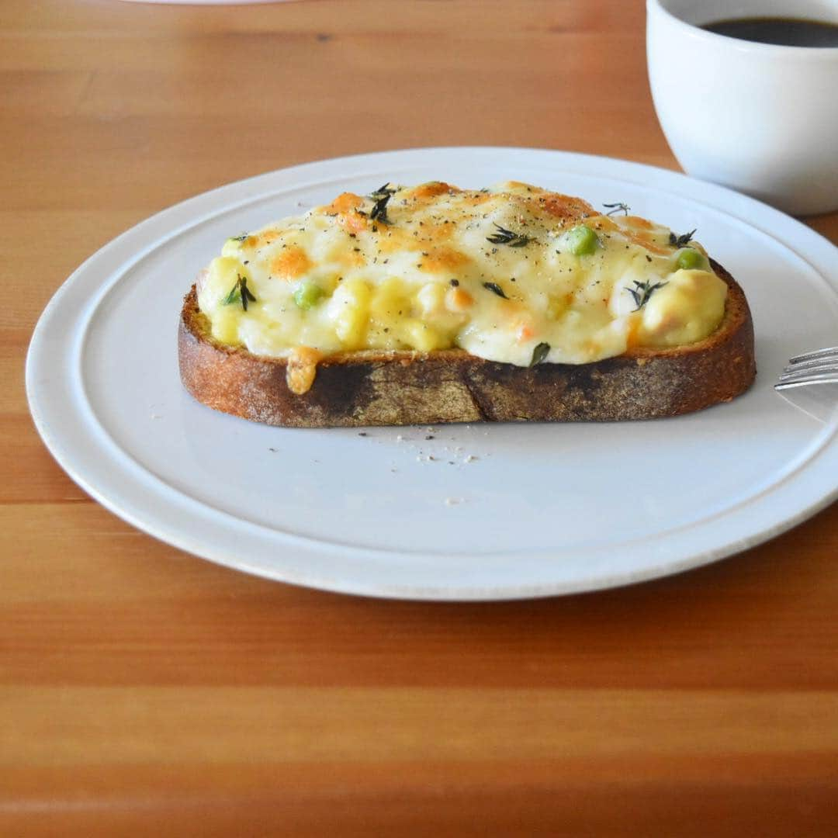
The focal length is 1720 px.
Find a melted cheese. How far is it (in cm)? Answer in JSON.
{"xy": [458, 279], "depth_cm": 45.6}
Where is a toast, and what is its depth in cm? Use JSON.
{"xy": [467, 375], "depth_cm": 46.2}
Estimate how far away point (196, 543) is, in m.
0.407
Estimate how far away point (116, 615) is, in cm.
40.8
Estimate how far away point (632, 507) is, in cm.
42.7
